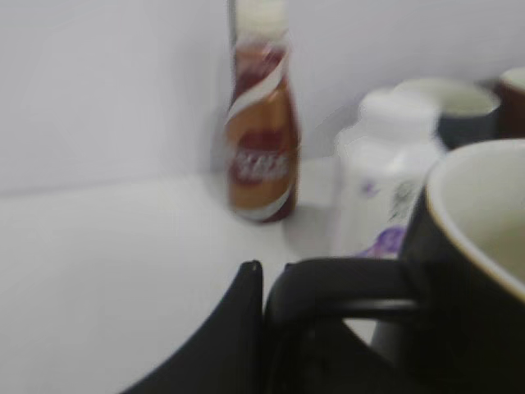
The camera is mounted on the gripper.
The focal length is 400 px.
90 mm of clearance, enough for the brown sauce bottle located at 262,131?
yes
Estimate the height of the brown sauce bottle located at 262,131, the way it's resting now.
136 mm
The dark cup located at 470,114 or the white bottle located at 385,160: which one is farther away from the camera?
the dark cup
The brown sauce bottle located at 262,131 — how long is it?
136 mm
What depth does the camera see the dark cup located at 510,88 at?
358 mm
